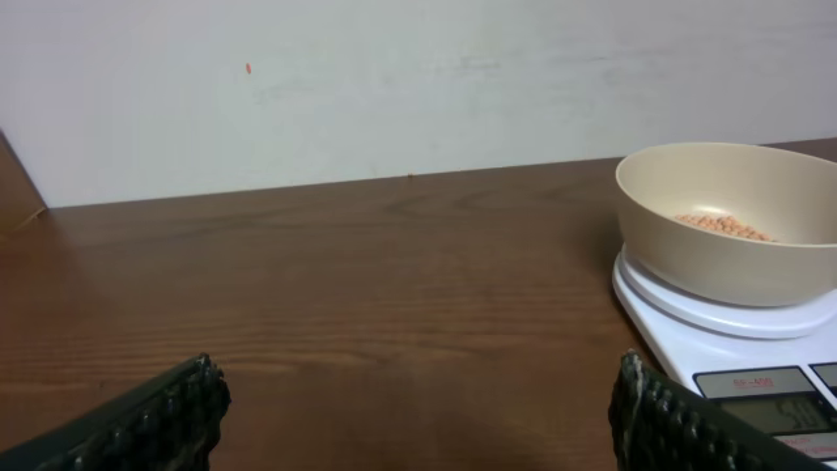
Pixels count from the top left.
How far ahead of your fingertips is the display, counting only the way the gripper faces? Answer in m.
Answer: roughly 0.098 meters
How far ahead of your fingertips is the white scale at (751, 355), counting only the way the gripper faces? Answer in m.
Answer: roughly 0.137 meters
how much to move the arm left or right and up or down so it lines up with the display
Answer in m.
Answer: 0.206 meters to the right / 0.121 meters down
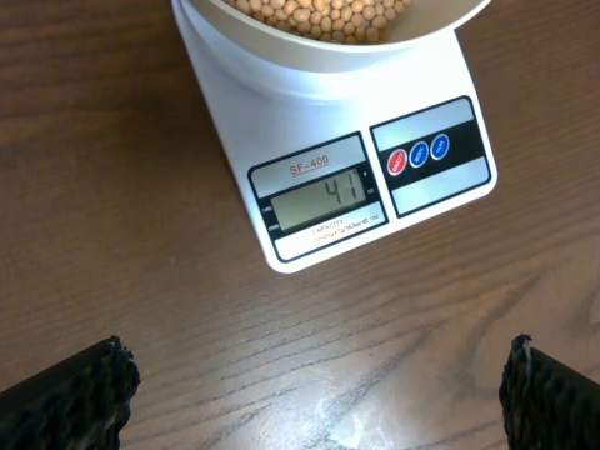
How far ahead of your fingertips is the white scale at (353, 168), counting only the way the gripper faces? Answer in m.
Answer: roughly 0.149 meters
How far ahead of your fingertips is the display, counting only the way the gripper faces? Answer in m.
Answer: roughly 0.140 meters
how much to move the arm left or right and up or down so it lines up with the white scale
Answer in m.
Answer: 0.018 meters to the right / 0.001 meters up
